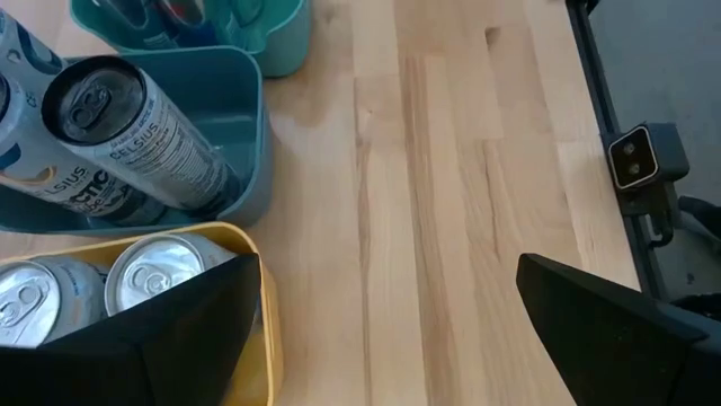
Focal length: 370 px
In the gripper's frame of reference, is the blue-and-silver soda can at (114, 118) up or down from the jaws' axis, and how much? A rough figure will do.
up: 3 centimetres

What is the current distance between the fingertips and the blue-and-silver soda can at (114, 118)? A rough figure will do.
17 centimetres

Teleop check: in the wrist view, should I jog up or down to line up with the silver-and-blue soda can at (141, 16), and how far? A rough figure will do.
up: 11 centimetres

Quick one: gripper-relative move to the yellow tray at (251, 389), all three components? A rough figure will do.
left: 10 centimetres; down: 18 centimetres; forward: 12 centimetres

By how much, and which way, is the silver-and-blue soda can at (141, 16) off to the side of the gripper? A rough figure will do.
left: 21 centimetres

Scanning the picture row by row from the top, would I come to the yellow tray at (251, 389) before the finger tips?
no

